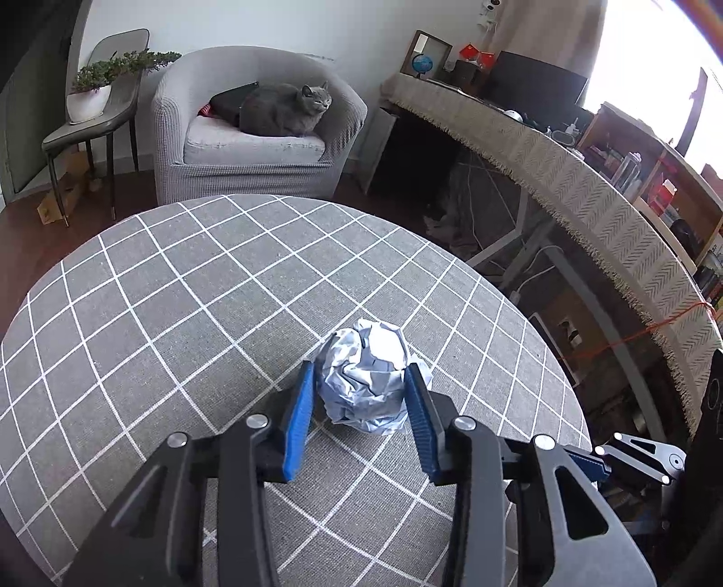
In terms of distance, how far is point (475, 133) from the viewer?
2.561 feet

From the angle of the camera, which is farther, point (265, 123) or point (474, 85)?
point (474, 85)

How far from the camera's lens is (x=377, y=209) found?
1.366 metres

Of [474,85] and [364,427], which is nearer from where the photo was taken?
[364,427]

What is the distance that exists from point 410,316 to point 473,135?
35.69 inches

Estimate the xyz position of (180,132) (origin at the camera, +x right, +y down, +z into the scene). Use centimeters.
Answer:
(-51.0, -47.7, 56.3)

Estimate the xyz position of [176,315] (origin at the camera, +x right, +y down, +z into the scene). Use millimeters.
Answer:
(-108, 9, 137)

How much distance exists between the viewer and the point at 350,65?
3.379 feet

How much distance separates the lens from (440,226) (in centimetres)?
143.1

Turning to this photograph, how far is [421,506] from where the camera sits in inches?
4.36

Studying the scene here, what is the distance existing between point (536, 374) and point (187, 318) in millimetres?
264

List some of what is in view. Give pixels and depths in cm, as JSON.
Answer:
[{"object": "crumpled paper ball", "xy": [368, 377], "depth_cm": 11.1}]

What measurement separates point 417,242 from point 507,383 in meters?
0.157

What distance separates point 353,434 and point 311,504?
0.141 ft

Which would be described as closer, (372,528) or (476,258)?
(372,528)

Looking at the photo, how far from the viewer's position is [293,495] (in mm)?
100

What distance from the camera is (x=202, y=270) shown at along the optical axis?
164 mm

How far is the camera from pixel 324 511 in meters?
0.099
